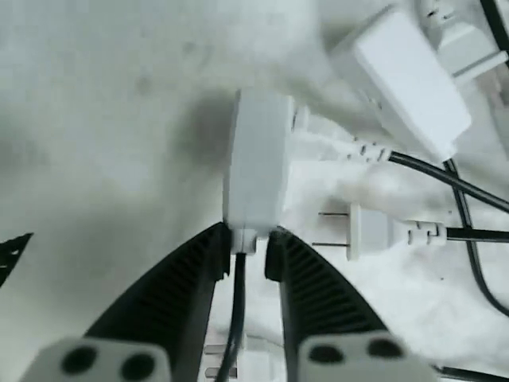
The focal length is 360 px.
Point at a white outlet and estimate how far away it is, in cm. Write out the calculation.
Location: (256, 159)
Opposite edges: (226, 168), (287, 177)
Size in pixels = sqrt((287 - 226)**2 + (177 - 168)**2) = 62 px
Physical size ~ 2.3 cm
Distance = focal length * physical size / size in pixels = 360 * 2.3 / 62 = 13.4 cm
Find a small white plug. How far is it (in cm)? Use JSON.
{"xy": [242, 239], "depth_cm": 13.1}
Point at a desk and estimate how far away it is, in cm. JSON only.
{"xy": [120, 95], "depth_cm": 15.6}
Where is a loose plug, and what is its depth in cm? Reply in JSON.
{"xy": [374, 231], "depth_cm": 14.2}
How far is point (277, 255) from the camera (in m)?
0.122
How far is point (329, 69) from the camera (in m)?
0.147
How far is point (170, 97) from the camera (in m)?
0.154
